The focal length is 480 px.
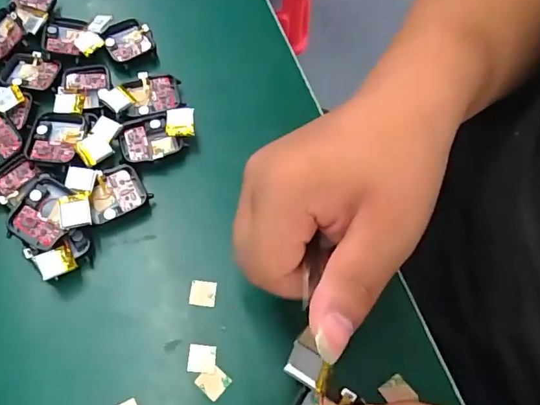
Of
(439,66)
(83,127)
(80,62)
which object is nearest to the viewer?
(439,66)

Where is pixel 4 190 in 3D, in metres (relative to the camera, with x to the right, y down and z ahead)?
(-0.179, -0.008, 0.294)

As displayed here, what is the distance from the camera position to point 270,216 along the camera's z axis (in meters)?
0.219

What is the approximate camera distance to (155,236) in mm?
303

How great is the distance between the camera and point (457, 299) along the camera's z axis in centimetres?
33.3

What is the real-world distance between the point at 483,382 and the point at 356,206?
0.166 m

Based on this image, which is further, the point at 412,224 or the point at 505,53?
the point at 505,53

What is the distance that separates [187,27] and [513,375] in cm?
35.6

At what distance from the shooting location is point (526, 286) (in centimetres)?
32.2

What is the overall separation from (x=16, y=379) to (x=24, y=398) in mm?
12

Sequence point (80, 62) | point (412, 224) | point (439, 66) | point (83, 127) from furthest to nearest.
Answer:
point (80, 62) → point (83, 127) → point (439, 66) → point (412, 224)

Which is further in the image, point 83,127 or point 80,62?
point 80,62

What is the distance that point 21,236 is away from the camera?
0.899ft

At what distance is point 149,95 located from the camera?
35.3 centimetres

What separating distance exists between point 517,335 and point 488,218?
0.234 feet

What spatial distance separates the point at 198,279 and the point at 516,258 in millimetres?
195

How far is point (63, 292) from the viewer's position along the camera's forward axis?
27.8 centimetres

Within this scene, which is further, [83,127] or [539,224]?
[83,127]

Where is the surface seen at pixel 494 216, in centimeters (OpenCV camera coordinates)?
(13.4, 0.9, 32.9)

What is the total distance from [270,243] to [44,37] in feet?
0.897

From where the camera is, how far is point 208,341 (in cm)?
27.4

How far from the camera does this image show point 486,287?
0.330 m

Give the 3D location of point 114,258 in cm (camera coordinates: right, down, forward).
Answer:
(-10.1, 3.6, 29.3)
